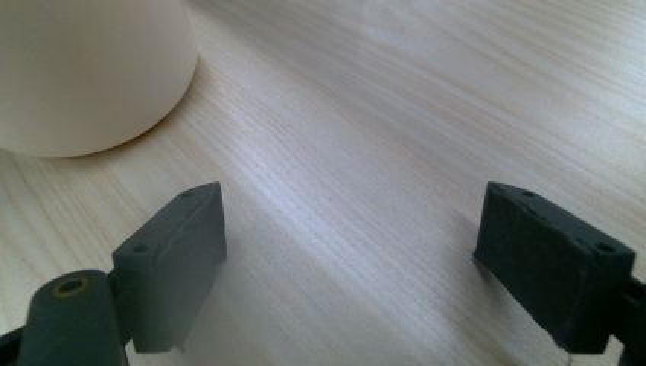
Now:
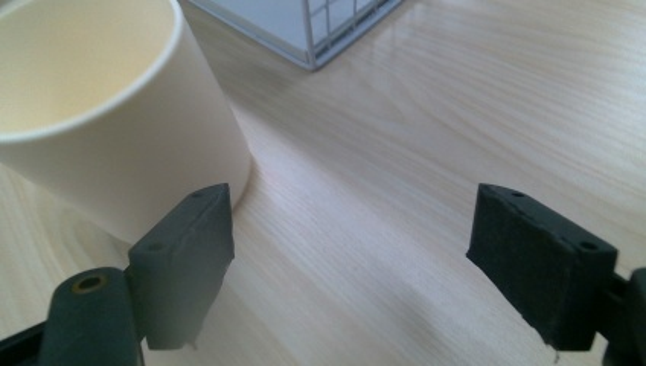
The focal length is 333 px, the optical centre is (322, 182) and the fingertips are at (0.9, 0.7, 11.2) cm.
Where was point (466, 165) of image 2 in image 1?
[482, 83]
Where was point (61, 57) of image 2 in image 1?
out of view
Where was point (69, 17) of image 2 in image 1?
out of view
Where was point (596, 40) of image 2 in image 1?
out of view
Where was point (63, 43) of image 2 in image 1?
out of view
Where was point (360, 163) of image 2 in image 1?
[344, 74]
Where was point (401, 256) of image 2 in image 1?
[390, 188]
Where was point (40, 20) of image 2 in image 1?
out of view
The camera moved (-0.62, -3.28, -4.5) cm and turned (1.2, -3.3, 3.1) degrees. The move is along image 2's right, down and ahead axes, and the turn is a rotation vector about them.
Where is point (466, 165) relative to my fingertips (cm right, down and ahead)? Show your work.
Match in image 1: (482, 83)
Lens distortion: small
With the camera's turn undone = (482, 83) rotated by (-1.2, 3.3, -3.1) degrees = (500, 79)
Shift in y = 79 − 165 = -86 px
Pixels from centre = 79 − 182 = -103 px
Depth = (focal length × move down − pixels from centre × move ahead) / shift = (333 × (-3.28) − (-103) × (-4.5)) / (-86) = (-1092.24 − 463.5) / (-86) = -1555.74 / (-86) = 18.1 cm
Right of the camera = (x − centre x) × depth / focal length = (466 − 322) × 18.1 / 333 = 7.8 cm
Down from the camera = (y − centre y) × depth / focal length = (165 − 182) × 18.1 / 333 = -0.9 cm
From the fingertips = (right, down, depth) − fingertips = (7.8, -0.9, 18.1) − (0.9, 0.7, 11.2) = (6.9, -1.6, 6.9) cm
Between the fingers? no
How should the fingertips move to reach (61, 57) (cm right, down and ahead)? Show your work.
Match in image 1: out of view, so can't triangulate
Depth ≈ 14.2 cm
Right of the camera ≈ -11.3 cm
Down from the camera ≈ -5.4 cm
From the fingertips = (right, down, depth) − fingertips = (-11.3, -5.4, 14.2) − (0.9, 0.7, 11.2) = (-12.2, -6.1, 3.0) cm
Between the fingers? no
